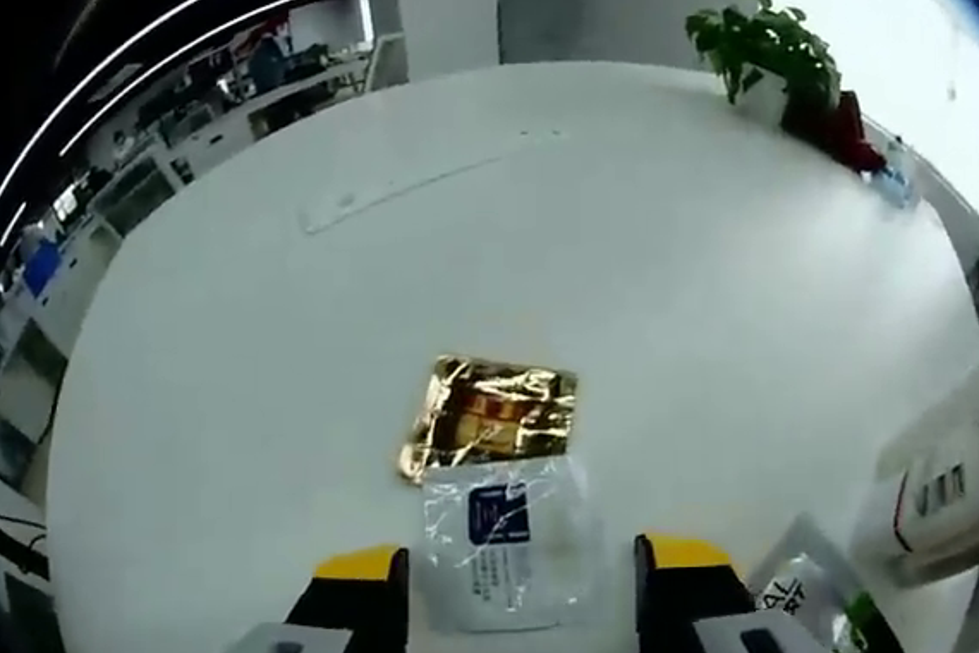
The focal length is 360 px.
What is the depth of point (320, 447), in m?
0.146
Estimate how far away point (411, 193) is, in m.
0.265
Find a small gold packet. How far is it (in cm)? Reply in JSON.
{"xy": [486, 409], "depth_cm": 15.3}
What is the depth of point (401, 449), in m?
0.145
